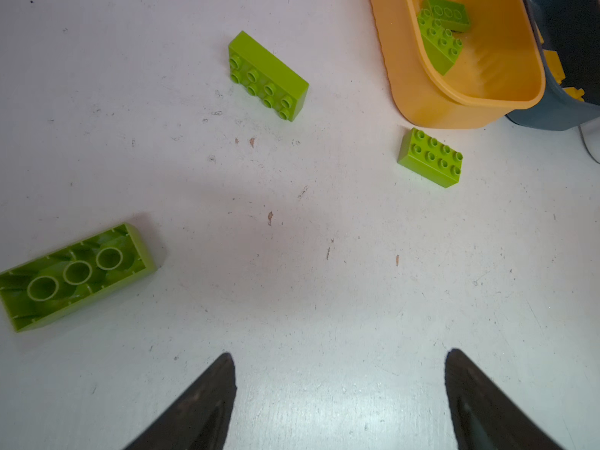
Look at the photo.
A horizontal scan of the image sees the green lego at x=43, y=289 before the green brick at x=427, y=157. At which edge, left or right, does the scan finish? Right
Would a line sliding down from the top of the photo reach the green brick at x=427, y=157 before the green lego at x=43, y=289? Yes
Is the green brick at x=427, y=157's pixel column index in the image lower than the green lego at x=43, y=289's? No
